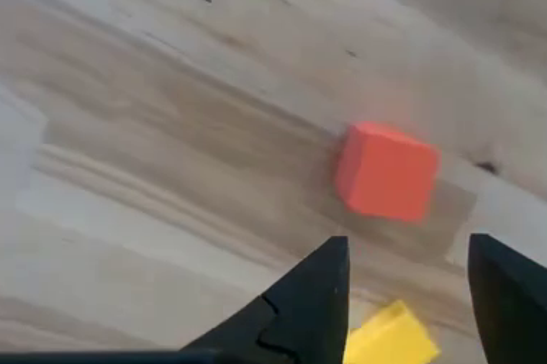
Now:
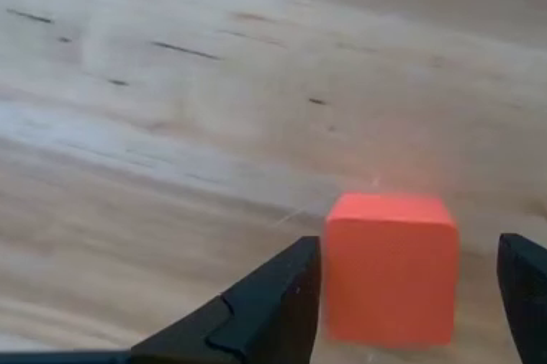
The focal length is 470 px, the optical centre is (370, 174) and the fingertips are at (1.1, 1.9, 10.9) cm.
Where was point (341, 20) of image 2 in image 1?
[380, 1]
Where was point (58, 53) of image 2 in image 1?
out of view
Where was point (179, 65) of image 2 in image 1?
out of view
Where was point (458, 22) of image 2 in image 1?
[452, 23]
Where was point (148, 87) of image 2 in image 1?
[228, 8]
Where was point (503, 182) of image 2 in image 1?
[453, 135]
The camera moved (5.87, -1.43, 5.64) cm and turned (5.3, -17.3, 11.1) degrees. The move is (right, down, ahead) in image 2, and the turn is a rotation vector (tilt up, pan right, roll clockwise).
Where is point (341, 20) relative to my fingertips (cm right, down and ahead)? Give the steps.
Same point in image 1: (380, 1)
Lens distortion: small
Corrected for the turn = (380, 1) rotated by (-5.3, 17.3, -11.1) degrees = (493, 30)
Disparity in x = 493 - 341 = 152 px
Pixels from centre = 493 - 370 = 123 px
Depth = (focal length * move right - pixels from centre * move ahead) / disparity = (470 * 5.87 - 123 * 5.64) / 152 = (2758.9 - 693.72) / 152 = 2065.18 / 152 = 13.6 cm
Right of the camera = (x - centre x) * depth / focal length = (341 - 370) * 13.6 / 470 = -0.8 cm
Down from the camera = (y - centre y) * depth / focal length = (20 - 174) * 13.6 / 470 = -4.5 cm
From the fingertips = (right, down, depth) - fingertips = (-0.8, -4.5, 13.6) - (1.1, 1.9, 10.9) = (-1.9, -6.4, 2.7) cm
Between the fingers? no
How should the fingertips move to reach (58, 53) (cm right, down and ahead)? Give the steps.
Same point in image 1: out of view, so can't triangulate
Depth ~ 13.9 cm
Right of the camera ~ -9.4 cm
Down from the camera ~ -3.6 cm
From the fingertips = (right, down, depth) - fingertips = (-9.4, -3.6, 13.9) - (1.1, 1.9, 10.9) = (-10.5, -5.5, 3.0) cm
Between the fingers? no
